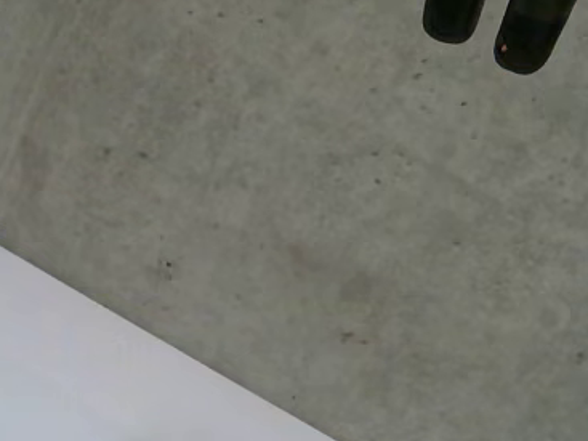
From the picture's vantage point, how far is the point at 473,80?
1.992 feet

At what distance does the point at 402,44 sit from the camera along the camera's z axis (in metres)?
0.605

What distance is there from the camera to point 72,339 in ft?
1.943

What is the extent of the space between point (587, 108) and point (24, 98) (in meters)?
0.560

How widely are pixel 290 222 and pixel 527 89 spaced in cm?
26.0

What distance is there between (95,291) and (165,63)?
10.09 inches

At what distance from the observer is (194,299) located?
672 millimetres

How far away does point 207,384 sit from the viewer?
2.131 ft

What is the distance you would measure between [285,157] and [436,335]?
239 mm

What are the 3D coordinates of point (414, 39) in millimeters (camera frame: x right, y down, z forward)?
(113, -172, 604)

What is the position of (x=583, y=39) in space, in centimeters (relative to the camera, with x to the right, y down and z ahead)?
(26.6, -16.7, 59.2)

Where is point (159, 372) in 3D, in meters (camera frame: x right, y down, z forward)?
(-0.134, 0.151, 0.621)

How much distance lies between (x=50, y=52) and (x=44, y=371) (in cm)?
32.4

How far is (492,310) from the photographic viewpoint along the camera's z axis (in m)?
0.649

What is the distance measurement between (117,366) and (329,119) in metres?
0.313

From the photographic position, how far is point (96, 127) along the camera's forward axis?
0.646 metres

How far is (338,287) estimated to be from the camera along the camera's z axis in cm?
65.6

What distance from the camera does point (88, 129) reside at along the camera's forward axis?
648 mm
